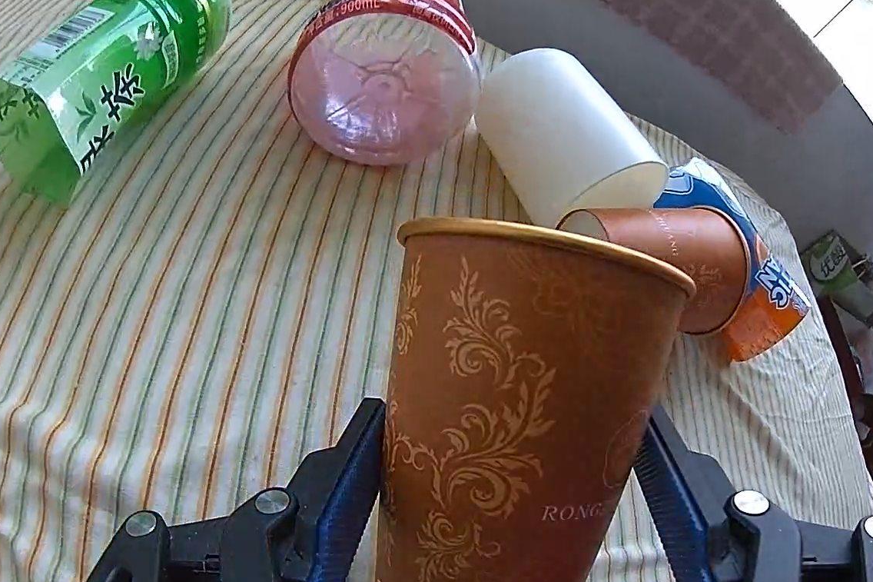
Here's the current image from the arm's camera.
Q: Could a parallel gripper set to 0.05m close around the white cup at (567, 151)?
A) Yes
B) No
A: B)
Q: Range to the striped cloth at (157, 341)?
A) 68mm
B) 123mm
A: B)
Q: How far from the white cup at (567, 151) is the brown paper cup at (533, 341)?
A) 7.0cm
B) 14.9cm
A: B)
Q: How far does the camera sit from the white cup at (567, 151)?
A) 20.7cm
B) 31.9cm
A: A)
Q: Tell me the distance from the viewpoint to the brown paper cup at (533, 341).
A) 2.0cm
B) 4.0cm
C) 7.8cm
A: C)
